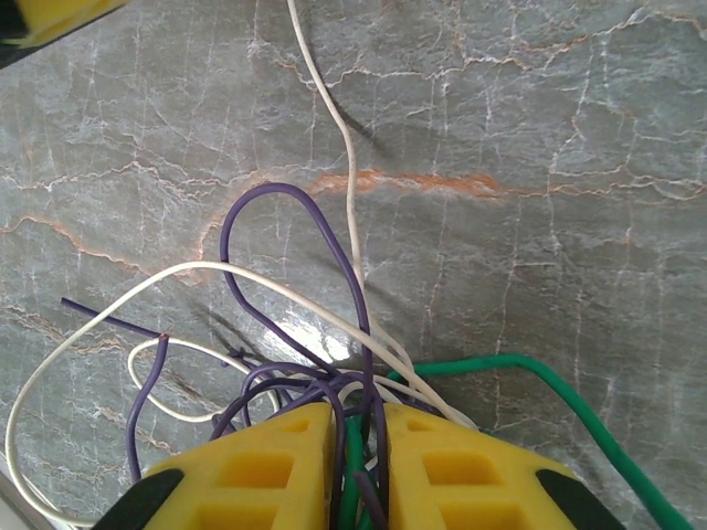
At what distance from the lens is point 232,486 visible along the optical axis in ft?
0.222

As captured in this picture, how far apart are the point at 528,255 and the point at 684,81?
5.0 cm

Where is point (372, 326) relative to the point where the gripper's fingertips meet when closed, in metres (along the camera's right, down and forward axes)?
(0.004, -0.017, 0.030)

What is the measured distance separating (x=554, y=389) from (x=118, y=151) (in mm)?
164

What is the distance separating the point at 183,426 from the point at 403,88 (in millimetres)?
135

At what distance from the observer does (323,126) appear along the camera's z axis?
0.127 meters

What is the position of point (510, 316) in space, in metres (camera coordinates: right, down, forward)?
(0.039, 0.014, 0.110)

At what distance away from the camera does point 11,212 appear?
0.184m

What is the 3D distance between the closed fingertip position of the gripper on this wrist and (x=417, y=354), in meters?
0.032

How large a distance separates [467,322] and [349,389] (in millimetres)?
38

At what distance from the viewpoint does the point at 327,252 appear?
128 mm

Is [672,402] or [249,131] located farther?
[249,131]

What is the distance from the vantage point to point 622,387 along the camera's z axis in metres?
0.101

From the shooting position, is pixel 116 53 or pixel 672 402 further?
pixel 116 53

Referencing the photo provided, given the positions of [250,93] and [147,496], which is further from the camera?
[250,93]

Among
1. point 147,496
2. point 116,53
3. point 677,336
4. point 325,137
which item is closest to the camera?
point 147,496

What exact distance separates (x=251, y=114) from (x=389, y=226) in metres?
0.058

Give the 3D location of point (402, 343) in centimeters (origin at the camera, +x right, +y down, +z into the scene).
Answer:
(1.2, 2.3, 12.1)

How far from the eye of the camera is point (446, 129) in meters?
0.113

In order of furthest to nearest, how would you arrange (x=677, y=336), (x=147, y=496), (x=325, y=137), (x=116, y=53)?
(x=116, y=53)
(x=325, y=137)
(x=677, y=336)
(x=147, y=496)

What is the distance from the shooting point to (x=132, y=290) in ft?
0.524

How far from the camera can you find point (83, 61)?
163 mm

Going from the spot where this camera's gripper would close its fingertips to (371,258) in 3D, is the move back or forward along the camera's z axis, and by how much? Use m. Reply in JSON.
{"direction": "forward", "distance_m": 0.030}

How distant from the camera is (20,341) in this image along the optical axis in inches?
7.34

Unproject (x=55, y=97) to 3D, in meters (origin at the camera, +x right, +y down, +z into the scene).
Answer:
(-0.120, -0.065, 0.170)

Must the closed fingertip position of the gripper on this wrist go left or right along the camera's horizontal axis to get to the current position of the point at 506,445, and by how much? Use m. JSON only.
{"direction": "right", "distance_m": 0.025}

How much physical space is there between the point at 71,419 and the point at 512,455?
0.182 m
